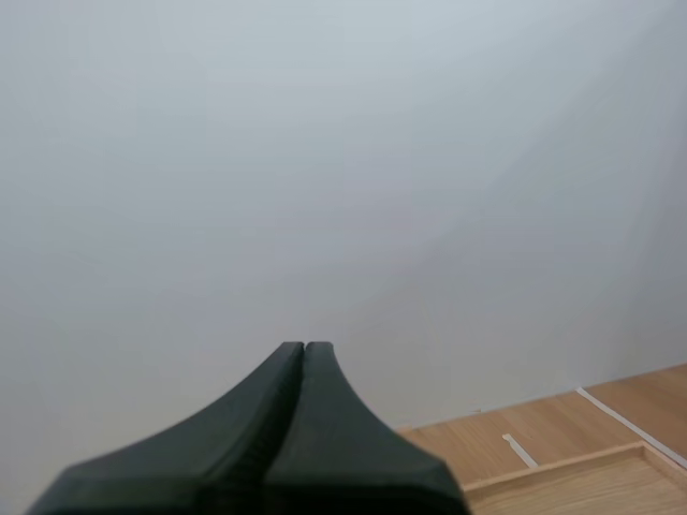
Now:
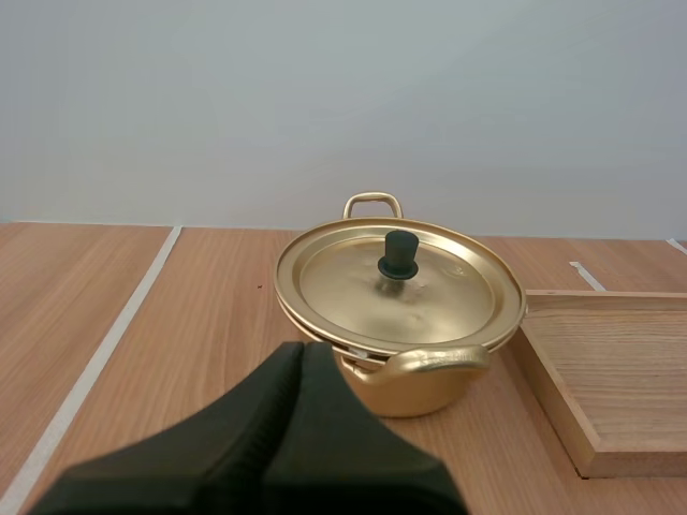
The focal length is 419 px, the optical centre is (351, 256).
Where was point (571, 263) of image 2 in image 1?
[504, 437]
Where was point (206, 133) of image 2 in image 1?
[196, 402]
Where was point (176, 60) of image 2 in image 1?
[169, 358]
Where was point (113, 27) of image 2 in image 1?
[121, 347]
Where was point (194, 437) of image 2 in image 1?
on the gripper
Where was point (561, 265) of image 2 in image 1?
[497, 442]
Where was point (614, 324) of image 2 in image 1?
[540, 500]
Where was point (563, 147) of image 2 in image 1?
[470, 347]
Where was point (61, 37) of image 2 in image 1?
[82, 362]
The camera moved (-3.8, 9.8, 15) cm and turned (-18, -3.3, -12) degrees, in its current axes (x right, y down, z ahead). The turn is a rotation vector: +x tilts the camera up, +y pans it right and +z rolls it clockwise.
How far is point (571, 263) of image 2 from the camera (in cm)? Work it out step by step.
Match in image 1: (504, 437)
Lens distortion: small
Without the rotation = (504, 437) rotated by (18, 3.3, 12) degrees = (492, 326)
Disparity in x = 492 − 571 = -79 px
Pixels from centre = 492 − 351 = 141 px
Depth = (focal length × move right − pixels from centre × move ahead) ÷ disparity = (419 × (-3.8) − 141 × 15) ÷ (-79) = (-1592.2 − 2115) ÷ (-79) = -3707.2 ÷ (-79) = 46.9 cm
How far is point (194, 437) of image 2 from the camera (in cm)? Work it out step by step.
Match in image 1: it moves with the camera, so can't triangulate
Estimated depth ≈ 6.5 cm
